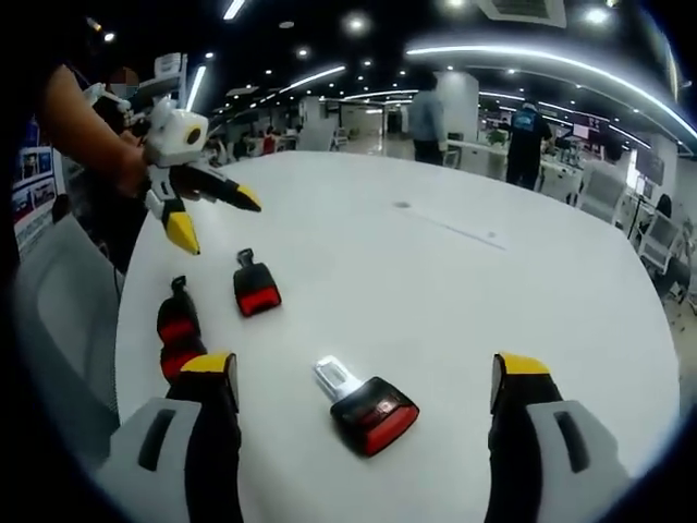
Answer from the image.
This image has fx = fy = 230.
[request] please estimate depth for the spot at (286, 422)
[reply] 14.3 cm.
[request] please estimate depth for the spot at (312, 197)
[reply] 61.9 cm.
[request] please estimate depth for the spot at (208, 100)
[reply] 394.3 cm.
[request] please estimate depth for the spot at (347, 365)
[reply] 19.3 cm.
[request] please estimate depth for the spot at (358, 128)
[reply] 556.9 cm.
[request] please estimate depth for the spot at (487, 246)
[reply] 36.2 cm.
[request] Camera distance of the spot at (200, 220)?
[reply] Roughly 54.3 cm.
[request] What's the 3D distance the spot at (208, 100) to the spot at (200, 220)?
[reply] About 615.9 cm apart.
